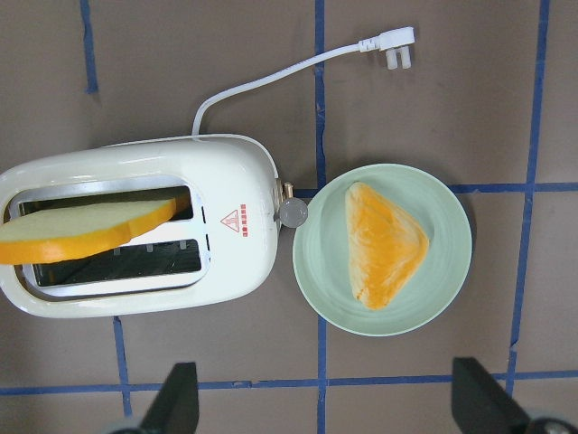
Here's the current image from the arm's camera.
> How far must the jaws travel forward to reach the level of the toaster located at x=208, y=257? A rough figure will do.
168 millimetres or so.
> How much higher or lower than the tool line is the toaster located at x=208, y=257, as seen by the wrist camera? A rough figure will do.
Roughly 8 millimetres up.
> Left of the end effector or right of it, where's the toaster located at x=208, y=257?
Left, I think.
